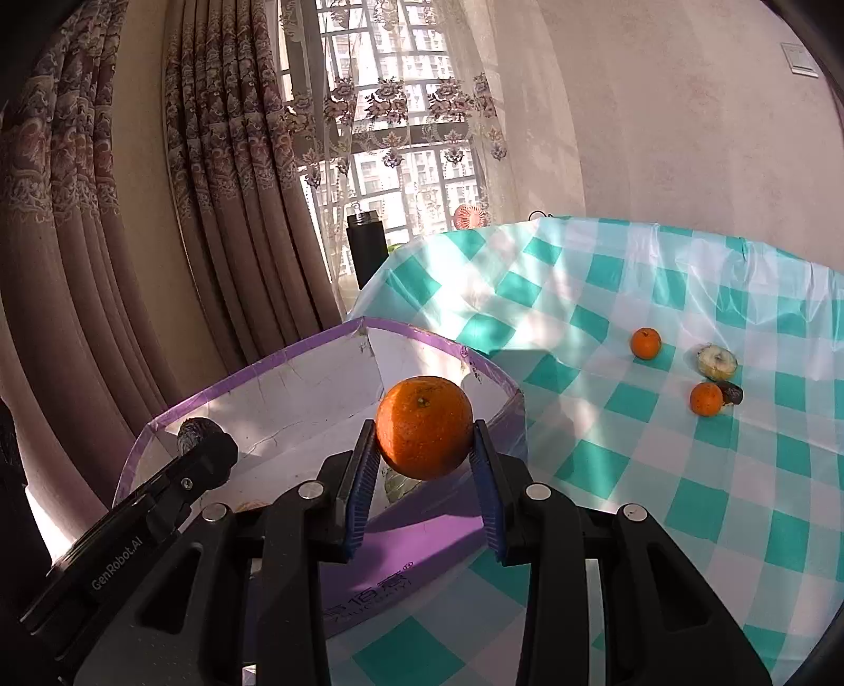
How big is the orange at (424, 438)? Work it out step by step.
True size ~ 3.8 cm
Edge pixels: (424, 375), (424, 481)
Size in the image = 481 - 375 = 106 px
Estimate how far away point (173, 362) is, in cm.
51.8
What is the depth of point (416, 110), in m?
0.95
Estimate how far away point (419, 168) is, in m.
1.08
